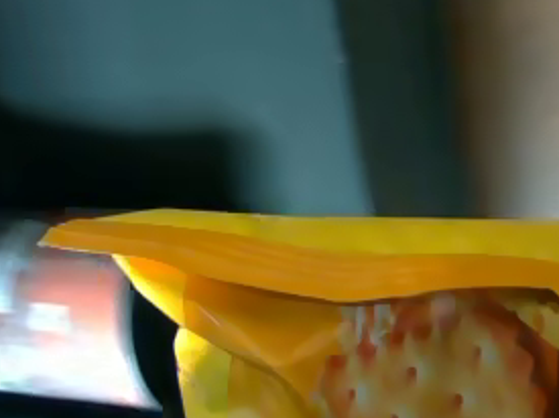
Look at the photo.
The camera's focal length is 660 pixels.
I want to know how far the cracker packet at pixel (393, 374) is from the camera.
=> The depth is 7.0 cm.
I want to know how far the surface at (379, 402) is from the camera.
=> The depth is 7.0 cm.
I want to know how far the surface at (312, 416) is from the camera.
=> The depth is 7.1 cm.
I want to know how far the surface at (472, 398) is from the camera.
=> The depth is 6.8 cm.
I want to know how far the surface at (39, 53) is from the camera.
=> The depth is 26.7 cm.
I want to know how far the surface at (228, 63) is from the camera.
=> The depth is 23.2 cm.
